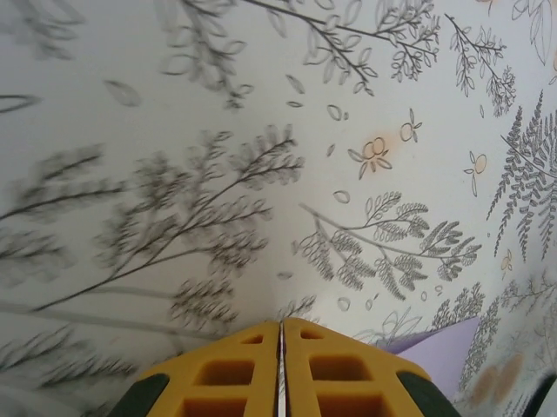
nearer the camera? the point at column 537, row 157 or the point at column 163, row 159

The point at column 163, row 159 is in front.

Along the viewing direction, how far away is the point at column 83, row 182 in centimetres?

Depth: 6.0 centimetres.

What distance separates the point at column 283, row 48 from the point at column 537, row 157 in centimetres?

About 15.7 centimetres apart.

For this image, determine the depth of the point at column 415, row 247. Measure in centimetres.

I'd estimate 12.6 centimetres.

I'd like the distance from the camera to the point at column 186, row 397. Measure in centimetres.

5.8 centimetres.

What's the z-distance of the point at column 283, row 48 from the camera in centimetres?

Somewhere near 7.5 centimetres.

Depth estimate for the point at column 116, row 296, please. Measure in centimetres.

Approximately 6.9 centimetres.

